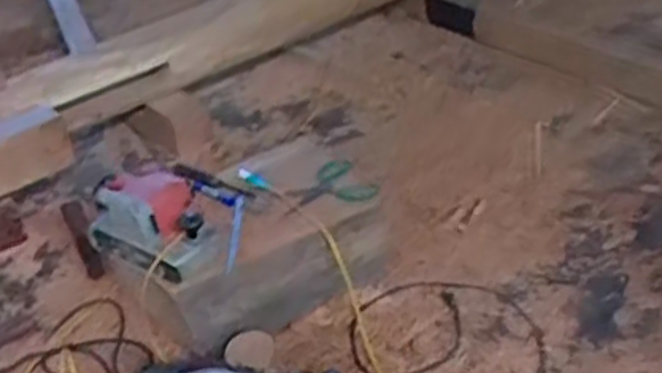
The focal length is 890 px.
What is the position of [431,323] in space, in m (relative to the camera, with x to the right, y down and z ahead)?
(0.221, 0.302, 1.954)

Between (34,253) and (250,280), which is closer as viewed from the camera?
(250,280)

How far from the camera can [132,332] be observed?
201.2cm

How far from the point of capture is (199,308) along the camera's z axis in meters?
1.865

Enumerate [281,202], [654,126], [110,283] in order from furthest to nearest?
[654,126] > [110,283] > [281,202]

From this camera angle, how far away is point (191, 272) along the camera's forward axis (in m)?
1.799

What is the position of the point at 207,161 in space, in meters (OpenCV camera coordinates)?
(-0.351, -0.072, 2.536)

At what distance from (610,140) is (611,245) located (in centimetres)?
56.1

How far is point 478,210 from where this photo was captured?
2315 mm

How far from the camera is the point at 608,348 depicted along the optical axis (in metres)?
1.872

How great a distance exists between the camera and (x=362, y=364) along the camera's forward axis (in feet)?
6.111

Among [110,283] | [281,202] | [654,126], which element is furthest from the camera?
[654,126]

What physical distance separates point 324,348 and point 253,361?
0.600 ft

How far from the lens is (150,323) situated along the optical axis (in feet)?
6.524

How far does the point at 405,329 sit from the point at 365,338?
3.86 inches

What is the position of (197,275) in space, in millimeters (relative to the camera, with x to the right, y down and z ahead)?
(-269, 180, 1805)

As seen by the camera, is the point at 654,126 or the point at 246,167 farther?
the point at 654,126

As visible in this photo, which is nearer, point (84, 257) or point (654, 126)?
point (84, 257)

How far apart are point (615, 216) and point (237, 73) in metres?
1.308

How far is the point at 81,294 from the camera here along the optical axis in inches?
84.56

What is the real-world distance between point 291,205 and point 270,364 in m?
0.341

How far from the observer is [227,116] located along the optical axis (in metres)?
2.826

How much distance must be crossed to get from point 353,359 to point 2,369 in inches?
30.44
